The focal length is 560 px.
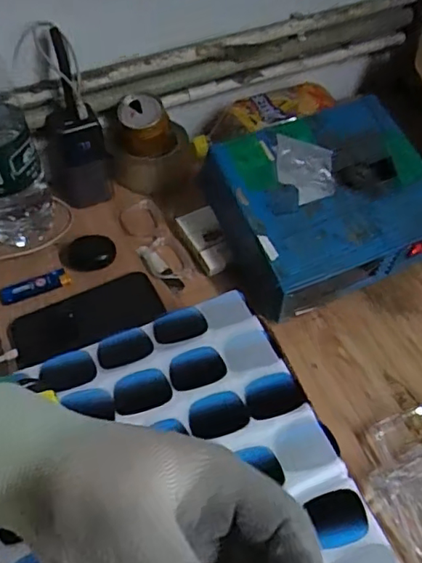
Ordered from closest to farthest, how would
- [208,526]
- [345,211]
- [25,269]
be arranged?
[208,526] → [345,211] → [25,269]

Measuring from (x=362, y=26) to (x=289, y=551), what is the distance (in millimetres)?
802

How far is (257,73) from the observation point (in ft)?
2.654

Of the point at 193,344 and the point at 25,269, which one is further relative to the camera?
the point at 25,269

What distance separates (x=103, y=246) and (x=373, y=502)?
41.9 centimetres

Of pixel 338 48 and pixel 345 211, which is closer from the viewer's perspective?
pixel 345 211

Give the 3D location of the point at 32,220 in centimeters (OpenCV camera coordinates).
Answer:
(-23.8, -8.1, 74.6)

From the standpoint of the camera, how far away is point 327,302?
666 mm

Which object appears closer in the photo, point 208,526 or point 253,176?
point 208,526

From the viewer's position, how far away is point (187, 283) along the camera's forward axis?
69.3 cm

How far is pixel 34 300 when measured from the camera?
27.02 inches

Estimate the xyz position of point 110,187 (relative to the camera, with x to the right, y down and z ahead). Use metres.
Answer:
(-0.142, -0.134, 0.795)

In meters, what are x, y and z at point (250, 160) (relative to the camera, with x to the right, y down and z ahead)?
(0.046, -0.138, 0.638)

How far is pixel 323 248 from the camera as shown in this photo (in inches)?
23.45

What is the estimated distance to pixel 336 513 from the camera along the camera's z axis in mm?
428

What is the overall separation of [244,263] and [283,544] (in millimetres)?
467

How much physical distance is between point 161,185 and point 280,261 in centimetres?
27.0

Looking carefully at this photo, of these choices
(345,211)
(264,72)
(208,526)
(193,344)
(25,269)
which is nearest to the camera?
(208,526)

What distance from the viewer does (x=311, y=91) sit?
781 millimetres

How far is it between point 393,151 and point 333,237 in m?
0.146

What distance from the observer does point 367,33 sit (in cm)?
84.4

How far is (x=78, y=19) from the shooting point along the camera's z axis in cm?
78.0

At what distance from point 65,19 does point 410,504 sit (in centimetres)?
73.2
